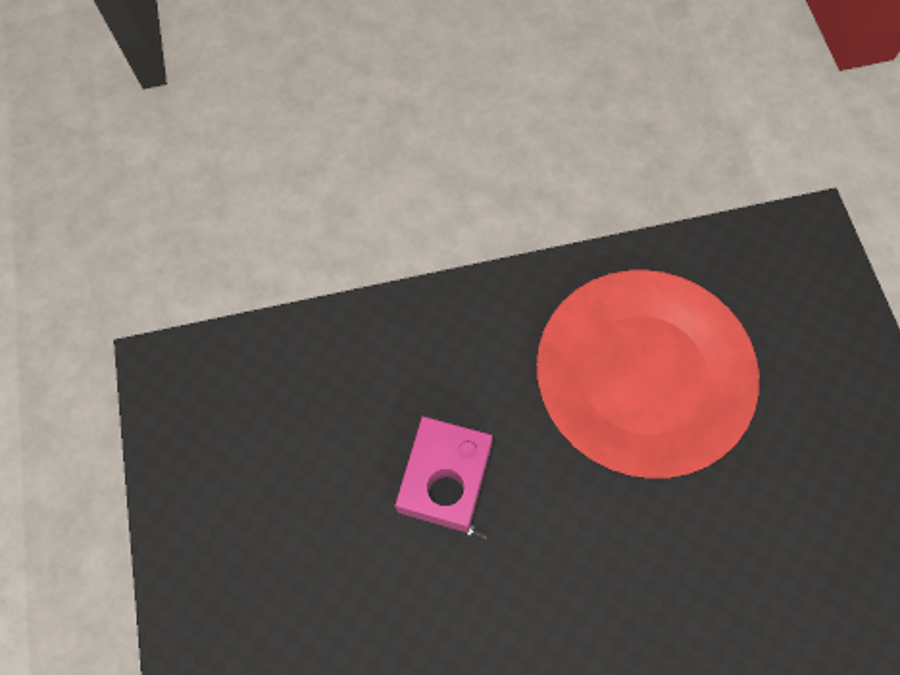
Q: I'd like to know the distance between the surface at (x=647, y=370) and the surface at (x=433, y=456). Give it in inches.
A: 11
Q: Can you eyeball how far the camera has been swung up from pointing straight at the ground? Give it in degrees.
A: 21
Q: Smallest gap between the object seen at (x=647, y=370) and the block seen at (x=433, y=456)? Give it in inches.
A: 3
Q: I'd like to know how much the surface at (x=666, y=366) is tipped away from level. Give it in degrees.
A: 0
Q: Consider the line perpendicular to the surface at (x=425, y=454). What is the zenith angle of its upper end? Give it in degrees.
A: 0
